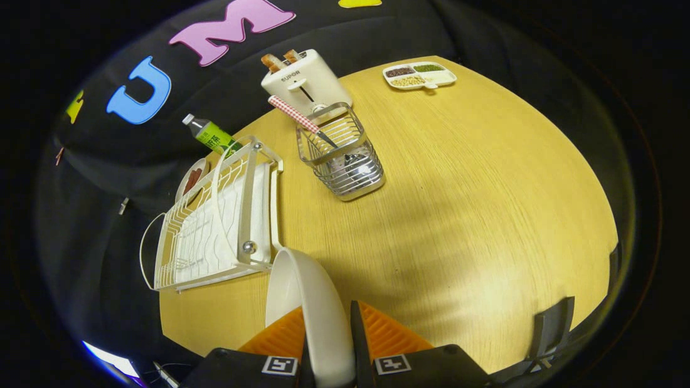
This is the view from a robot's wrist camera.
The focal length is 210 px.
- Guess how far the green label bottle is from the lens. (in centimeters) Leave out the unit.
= 38.1
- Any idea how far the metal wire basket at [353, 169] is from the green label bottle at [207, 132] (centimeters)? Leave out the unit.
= 41.4
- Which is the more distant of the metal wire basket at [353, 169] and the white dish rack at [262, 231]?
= white dish rack
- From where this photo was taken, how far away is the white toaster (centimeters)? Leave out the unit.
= 27.2
